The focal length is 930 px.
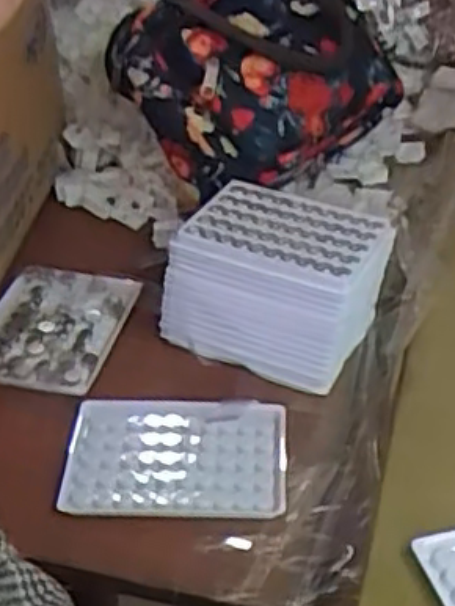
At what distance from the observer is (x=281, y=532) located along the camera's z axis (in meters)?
0.52

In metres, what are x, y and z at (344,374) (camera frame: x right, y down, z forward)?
(0.079, 0.048, 0.620)

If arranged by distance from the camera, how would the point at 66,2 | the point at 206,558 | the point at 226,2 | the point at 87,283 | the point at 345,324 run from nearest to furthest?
the point at 206,558, the point at 345,324, the point at 87,283, the point at 226,2, the point at 66,2

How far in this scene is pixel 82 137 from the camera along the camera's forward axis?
826 millimetres

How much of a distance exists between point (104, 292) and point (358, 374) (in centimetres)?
20.0

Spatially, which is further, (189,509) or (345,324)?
(345,324)

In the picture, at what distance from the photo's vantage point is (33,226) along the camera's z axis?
80.1cm

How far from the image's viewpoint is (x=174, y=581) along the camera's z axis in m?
0.49

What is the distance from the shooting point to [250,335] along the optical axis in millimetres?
620

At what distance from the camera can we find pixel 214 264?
61.0 cm

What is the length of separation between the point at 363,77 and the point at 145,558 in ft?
1.54

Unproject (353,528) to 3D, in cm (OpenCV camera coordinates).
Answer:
(7.2, 12.9, 51.8)

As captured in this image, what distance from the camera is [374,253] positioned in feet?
2.02

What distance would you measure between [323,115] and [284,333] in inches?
9.52

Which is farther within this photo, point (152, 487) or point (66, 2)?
point (66, 2)

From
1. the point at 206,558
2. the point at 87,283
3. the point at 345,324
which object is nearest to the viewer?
the point at 206,558

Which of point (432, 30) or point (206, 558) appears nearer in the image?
point (206, 558)

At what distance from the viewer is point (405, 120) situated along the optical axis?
0.90 meters

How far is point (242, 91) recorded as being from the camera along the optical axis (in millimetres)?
738

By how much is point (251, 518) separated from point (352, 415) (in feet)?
0.34

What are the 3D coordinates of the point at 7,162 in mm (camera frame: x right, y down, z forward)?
(-155, -98, 681)

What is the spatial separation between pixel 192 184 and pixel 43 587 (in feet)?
1.46

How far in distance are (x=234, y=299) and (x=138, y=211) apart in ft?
0.67
